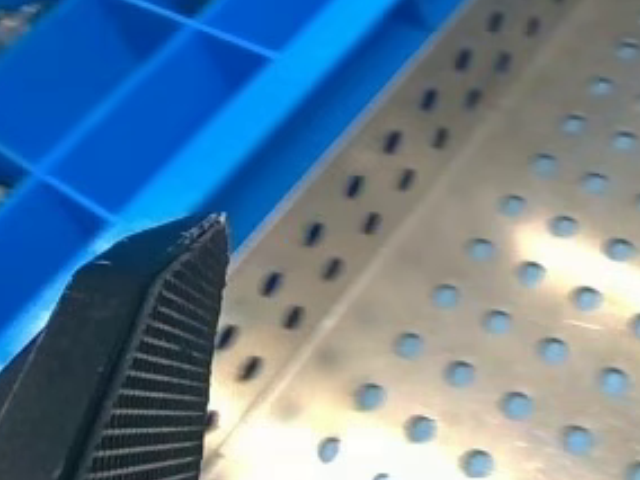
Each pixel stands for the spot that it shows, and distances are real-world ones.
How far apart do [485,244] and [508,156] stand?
1.14 inches

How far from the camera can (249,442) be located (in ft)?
0.751

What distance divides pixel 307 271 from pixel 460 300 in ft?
0.137

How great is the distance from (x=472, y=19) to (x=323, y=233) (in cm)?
7.0

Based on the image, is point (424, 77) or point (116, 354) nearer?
point (116, 354)

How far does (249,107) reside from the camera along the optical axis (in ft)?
0.688

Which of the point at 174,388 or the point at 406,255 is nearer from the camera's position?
the point at 174,388

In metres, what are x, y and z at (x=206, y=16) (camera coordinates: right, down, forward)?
(-0.033, -0.066, 0.258)

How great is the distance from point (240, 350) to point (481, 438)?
61 millimetres

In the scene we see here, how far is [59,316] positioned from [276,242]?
0.134m

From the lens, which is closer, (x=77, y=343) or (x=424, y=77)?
(x=77, y=343)

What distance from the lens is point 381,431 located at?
220 mm

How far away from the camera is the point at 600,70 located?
26.2cm

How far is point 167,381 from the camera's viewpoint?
8.0 centimetres

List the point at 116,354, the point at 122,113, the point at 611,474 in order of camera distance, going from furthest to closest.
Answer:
the point at 122,113 > the point at 611,474 > the point at 116,354

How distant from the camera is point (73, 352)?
72mm

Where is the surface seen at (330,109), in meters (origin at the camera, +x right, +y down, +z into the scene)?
(0.003, -0.033, 0.222)

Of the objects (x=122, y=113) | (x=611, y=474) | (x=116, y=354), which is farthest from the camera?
(x=122, y=113)

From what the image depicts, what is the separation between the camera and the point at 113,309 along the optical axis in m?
0.077

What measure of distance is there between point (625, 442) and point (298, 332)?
0.271 ft

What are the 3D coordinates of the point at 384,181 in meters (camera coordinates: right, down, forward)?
(0.017, -0.016, 0.231)

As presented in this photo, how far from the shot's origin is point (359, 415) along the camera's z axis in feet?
0.736

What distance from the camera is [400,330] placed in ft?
0.767
